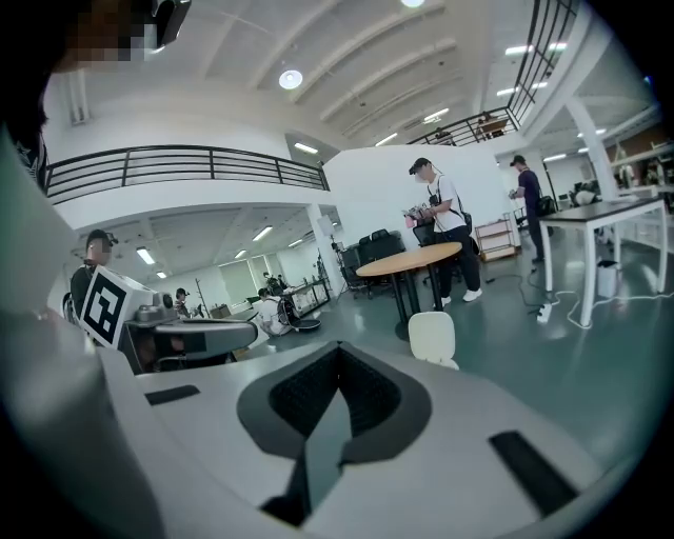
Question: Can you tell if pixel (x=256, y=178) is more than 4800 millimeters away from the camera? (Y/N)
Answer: N

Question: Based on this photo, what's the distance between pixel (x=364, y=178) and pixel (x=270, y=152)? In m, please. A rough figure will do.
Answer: About 2.38 meters, straight-line.

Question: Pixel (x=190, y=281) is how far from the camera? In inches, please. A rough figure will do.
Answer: I'd estimate 198 inches.

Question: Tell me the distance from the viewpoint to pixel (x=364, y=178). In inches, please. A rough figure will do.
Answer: It's about 134 inches away.

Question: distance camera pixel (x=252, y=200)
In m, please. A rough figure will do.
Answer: It's about 2.45 meters away.

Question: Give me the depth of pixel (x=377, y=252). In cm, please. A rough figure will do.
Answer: I'd estimate 290 centimeters.

